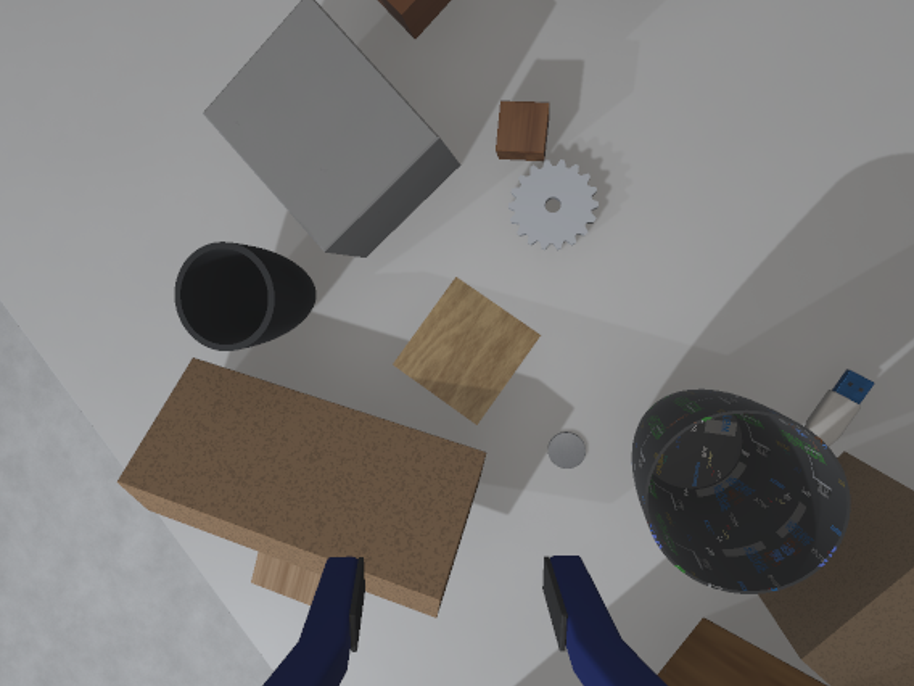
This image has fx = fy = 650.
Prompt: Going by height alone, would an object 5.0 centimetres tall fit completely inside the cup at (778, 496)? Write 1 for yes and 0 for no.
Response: 1

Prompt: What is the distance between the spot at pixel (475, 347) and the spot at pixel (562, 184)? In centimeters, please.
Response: Approx. 9.1 centimetres.

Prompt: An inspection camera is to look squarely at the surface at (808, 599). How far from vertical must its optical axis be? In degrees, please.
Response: Approx. 90 deg.

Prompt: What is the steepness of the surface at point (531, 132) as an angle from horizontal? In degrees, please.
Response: Approx. 0 deg.

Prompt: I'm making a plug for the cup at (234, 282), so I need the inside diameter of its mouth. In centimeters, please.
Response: Approx. 4.2 centimetres.

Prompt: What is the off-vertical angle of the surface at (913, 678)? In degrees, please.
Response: Approx. 90 deg.

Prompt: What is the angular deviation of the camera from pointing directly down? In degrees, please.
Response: Approx. 10 deg.

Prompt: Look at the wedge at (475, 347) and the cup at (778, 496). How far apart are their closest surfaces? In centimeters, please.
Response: Approx. 6.3 centimetres.

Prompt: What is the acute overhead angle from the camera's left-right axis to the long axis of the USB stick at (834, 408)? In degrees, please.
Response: Approx. 61 deg.

